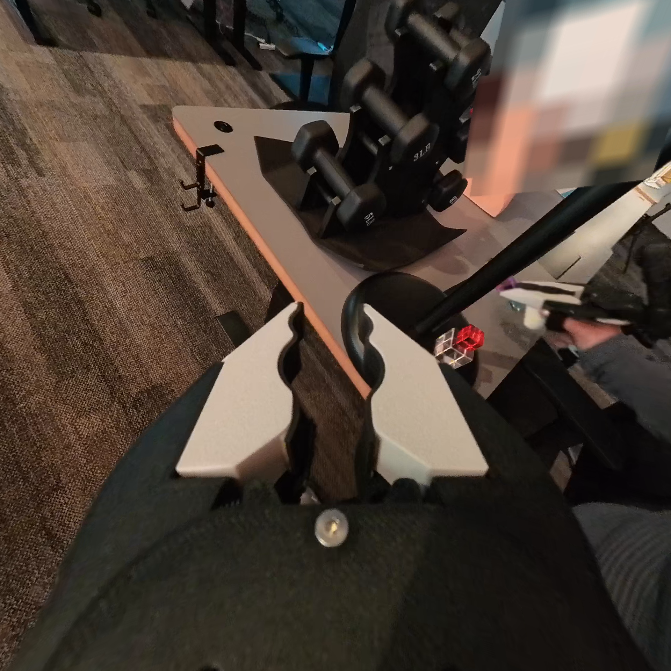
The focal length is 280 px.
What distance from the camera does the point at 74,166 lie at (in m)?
1.197

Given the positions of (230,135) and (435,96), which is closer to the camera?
(435,96)

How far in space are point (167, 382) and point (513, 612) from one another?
1076 millimetres

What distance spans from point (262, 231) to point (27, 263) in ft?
3.460

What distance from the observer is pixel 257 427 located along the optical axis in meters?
0.072

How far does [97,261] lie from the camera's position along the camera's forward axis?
1042 millimetres

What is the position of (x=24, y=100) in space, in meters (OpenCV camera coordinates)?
(-1.394, -1.054, 1.264)

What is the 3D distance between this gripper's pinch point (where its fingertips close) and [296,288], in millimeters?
296

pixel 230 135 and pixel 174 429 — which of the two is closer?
pixel 174 429

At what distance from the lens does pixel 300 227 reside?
497 millimetres

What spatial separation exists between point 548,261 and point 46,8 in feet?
9.589

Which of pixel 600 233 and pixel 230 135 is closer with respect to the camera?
pixel 230 135

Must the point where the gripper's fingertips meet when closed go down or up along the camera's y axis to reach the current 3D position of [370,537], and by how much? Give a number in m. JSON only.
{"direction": "down", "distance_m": 0.050}

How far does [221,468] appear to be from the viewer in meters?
0.063

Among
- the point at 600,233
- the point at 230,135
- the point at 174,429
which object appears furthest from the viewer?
the point at 600,233

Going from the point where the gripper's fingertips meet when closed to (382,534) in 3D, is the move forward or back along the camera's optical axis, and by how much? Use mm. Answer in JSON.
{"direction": "back", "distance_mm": 103}

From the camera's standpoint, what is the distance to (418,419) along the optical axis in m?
0.075

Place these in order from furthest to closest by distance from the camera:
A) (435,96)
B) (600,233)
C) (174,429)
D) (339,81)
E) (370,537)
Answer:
(339,81) → (600,233) → (435,96) → (174,429) → (370,537)

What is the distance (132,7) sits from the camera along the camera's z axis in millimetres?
1940

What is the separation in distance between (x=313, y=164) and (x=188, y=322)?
823 millimetres

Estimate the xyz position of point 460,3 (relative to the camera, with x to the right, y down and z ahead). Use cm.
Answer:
(40.9, -108.7, 92.2)

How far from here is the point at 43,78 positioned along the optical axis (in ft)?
4.481

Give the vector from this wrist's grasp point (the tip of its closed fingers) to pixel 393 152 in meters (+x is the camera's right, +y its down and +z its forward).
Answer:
(0.080, -0.237, 0.237)

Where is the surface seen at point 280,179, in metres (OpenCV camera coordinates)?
(-0.103, -0.293, 0.530)

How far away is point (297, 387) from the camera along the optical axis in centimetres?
109.1

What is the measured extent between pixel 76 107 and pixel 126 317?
120.9 centimetres

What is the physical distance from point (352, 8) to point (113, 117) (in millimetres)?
2149
